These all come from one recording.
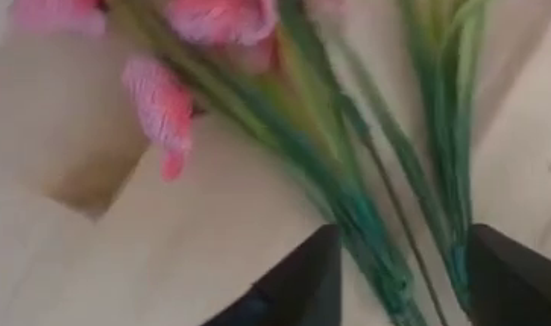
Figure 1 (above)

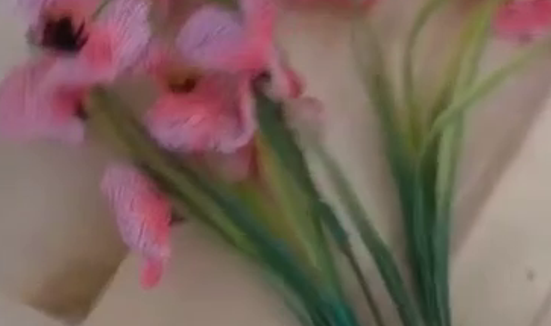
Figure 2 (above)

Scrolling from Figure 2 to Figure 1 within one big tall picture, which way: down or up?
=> down
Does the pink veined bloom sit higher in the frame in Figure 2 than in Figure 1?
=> no
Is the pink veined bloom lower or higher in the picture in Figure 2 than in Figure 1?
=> lower
